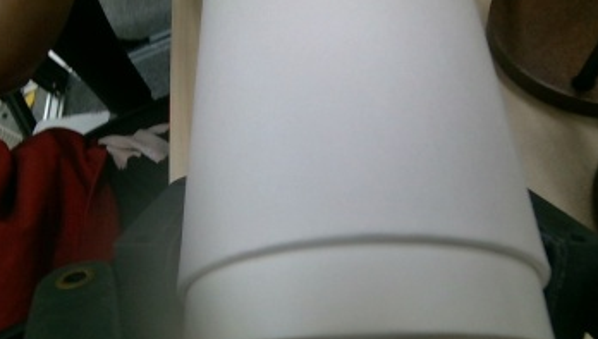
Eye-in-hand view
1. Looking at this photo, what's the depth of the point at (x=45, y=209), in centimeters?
26.9 cm
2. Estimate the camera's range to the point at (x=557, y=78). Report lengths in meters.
0.160 m
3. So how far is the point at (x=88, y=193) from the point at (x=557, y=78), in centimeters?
32.2 cm
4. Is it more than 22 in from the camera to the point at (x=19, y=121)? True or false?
true
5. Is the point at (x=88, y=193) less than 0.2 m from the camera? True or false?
false
